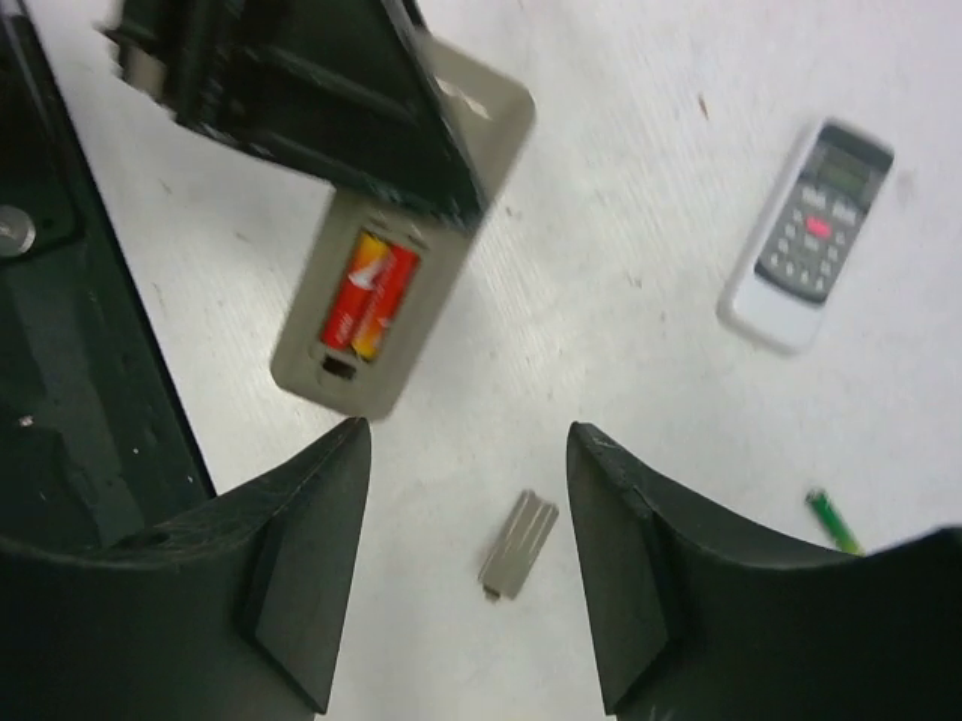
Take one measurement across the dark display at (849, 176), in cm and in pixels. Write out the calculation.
Physical span ≈ 2.8 cm
Endpoints: (821, 162), (866, 184)
Apparent span = √((866 − 821)² + (184 − 162)²) = 50 px
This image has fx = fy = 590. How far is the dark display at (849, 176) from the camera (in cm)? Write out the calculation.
Distance from the camera = focal length × physical span / apparent span = 590 × 2.8 / 50 = 33.0 cm
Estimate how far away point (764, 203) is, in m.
0.344
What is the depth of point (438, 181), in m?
0.172
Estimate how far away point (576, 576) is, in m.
0.331
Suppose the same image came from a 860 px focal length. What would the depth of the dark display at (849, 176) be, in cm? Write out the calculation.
Distance from the camera = focal length × physical span / apparent span = 860 × 2.8 / 50 = 48.2 cm
